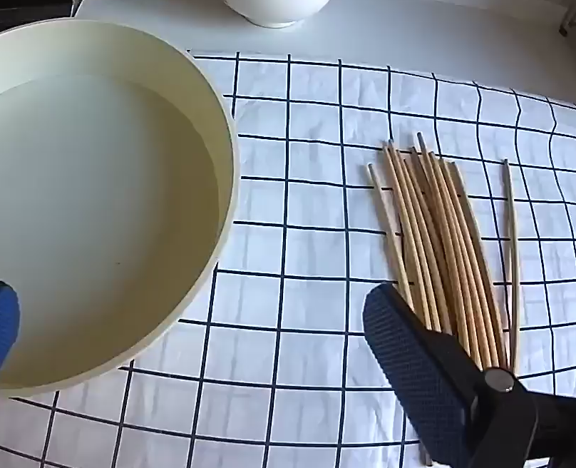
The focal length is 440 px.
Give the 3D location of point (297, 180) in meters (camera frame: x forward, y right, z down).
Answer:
(0.345, 0.008, -0.042)

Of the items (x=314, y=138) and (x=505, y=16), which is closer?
(x=314, y=138)

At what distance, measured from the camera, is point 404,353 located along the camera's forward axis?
100 mm

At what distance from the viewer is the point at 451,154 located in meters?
0.379

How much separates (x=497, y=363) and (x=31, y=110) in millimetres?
430

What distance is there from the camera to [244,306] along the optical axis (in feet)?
0.981

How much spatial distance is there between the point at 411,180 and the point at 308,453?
22.5 cm

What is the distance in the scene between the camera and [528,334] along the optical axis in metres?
0.318

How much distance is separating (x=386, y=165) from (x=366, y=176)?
2.2cm

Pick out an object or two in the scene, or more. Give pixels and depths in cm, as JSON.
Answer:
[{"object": "round cream basin", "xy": [50, 200], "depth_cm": 28.3}]

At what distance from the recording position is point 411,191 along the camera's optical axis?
352 mm

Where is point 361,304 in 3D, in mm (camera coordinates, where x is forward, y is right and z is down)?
(310, 54, 51)

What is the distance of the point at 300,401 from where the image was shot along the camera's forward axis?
0.277 meters

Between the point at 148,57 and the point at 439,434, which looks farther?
the point at 148,57

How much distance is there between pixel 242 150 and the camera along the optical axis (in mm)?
351

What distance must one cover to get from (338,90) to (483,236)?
0.182 meters

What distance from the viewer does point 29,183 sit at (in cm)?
28.5

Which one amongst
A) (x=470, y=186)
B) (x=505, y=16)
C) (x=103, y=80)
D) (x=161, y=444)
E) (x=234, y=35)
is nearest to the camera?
(x=161, y=444)
